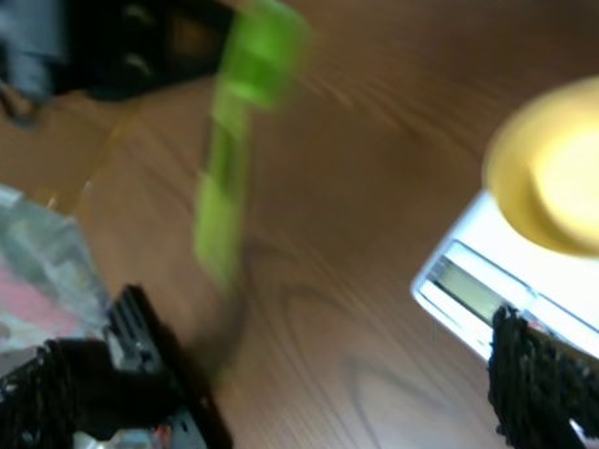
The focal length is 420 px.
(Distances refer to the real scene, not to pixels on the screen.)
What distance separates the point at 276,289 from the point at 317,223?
89 mm

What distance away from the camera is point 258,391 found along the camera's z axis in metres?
0.447

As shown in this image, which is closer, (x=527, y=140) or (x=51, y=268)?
(x=527, y=140)

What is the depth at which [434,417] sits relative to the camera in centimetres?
34.5

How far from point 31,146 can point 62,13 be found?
76.0cm

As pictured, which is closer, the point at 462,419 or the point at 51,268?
the point at 462,419

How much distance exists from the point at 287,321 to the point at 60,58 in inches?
13.91

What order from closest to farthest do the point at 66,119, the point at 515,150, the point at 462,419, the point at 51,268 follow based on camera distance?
the point at 515,150, the point at 462,419, the point at 66,119, the point at 51,268

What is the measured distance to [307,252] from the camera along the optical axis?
1.547 ft

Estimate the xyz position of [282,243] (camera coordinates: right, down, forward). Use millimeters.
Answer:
(-21, 23, 497)

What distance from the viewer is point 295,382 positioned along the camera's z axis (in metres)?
0.426

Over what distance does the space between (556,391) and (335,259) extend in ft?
1.221

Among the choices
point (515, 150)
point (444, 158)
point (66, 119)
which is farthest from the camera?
point (66, 119)

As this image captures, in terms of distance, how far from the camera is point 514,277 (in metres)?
0.326

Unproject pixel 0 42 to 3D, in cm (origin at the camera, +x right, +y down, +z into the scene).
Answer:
(-13.0, -7.9, 17.0)

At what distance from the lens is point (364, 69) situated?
51.5 centimetres

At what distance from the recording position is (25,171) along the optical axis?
0.790 meters

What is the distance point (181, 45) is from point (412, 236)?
0.288 meters

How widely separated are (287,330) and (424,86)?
0.981 feet

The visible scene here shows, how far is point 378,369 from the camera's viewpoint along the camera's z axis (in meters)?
0.383

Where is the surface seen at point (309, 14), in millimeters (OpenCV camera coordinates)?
(14, -308, 614)

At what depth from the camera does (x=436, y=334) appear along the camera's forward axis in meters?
0.365

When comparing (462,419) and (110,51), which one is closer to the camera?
(110,51)
